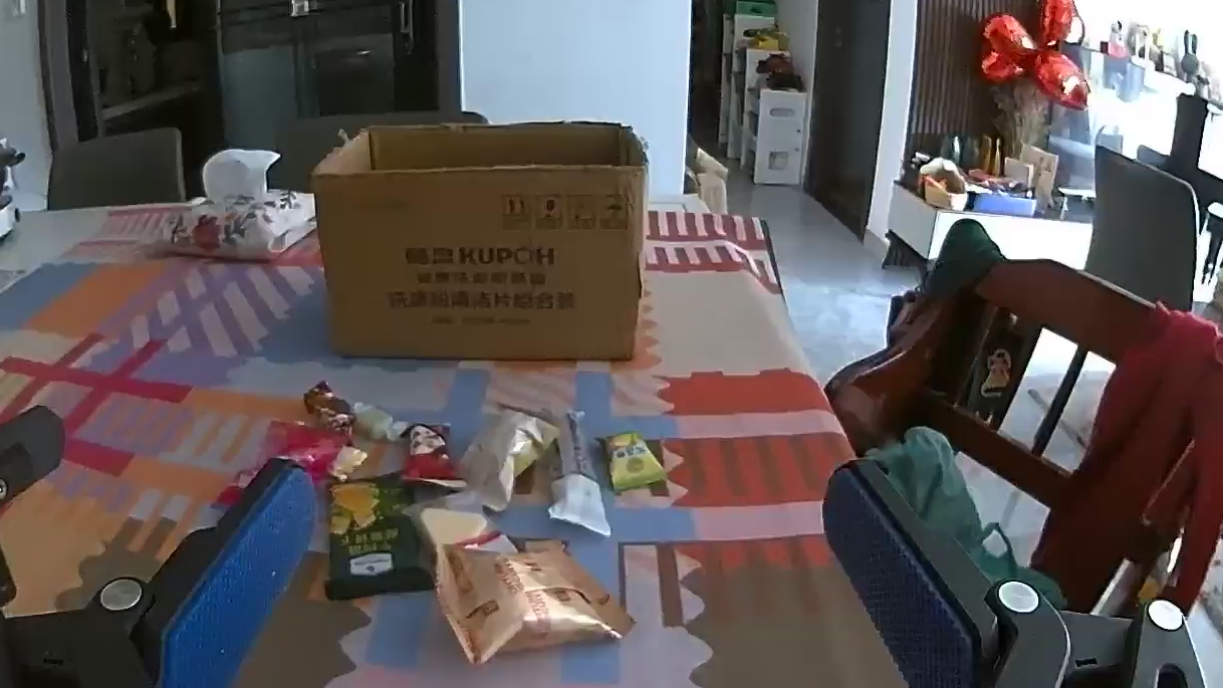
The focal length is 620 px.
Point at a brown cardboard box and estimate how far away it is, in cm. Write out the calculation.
Location: (463, 241)
Edge pixels: (320, 241), (643, 241)
Size in the image = 643 - 320 = 323 px
Actual size: about 22.7 cm
Depth = focal length * actual size / size in the image = 620 * 22.7 / 323 = 43.6 cm
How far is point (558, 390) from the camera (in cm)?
42.9
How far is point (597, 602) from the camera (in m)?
0.251
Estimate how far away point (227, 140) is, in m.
1.733
